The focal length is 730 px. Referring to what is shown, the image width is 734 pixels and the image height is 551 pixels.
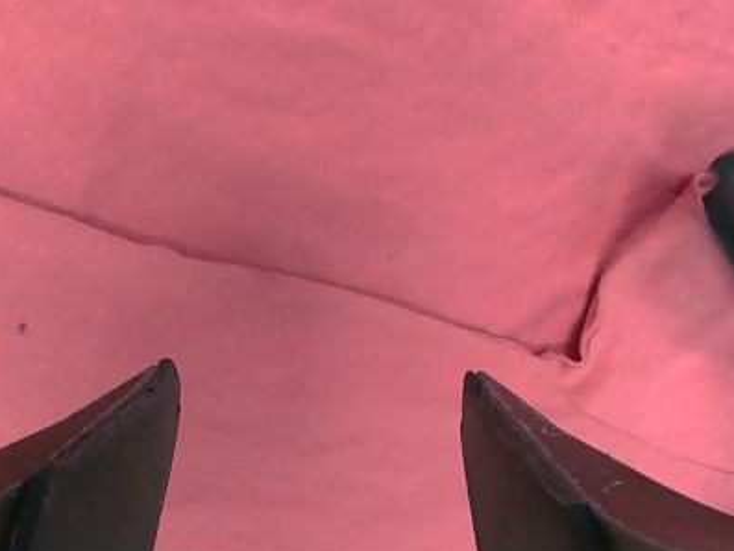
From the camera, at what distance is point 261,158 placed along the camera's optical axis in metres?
0.26

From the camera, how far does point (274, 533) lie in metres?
0.30

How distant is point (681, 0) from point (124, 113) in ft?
0.79

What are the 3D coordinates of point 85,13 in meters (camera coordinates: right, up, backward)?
(-0.086, 0.080, -0.220)

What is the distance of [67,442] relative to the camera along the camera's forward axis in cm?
9.8

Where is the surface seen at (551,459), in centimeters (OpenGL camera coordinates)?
(2.5, -2.5, -9.6)

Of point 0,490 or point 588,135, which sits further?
point 588,135

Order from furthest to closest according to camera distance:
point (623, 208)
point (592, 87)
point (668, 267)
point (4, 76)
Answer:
point (668, 267), point (623, 208), point (592, 87), point (4, 76)

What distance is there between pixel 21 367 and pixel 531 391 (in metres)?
0.22

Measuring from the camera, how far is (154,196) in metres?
0.24

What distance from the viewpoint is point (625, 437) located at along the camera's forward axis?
0.38m

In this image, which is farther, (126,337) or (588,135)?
(588,135)

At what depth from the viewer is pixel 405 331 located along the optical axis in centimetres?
29.8

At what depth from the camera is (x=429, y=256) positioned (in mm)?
296

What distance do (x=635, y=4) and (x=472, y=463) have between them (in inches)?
9.68

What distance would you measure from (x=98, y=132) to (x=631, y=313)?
257mm

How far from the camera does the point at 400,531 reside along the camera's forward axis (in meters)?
0.33

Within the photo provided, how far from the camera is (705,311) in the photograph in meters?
0.38

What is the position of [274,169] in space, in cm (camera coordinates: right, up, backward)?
(-3.3, 3.8, -25.8)

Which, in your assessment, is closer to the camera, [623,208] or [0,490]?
[0,490]

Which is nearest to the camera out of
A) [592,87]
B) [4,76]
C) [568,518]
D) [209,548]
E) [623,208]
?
[568,518]

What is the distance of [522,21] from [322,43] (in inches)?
3.36

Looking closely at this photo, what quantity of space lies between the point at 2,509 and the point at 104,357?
0.18 m
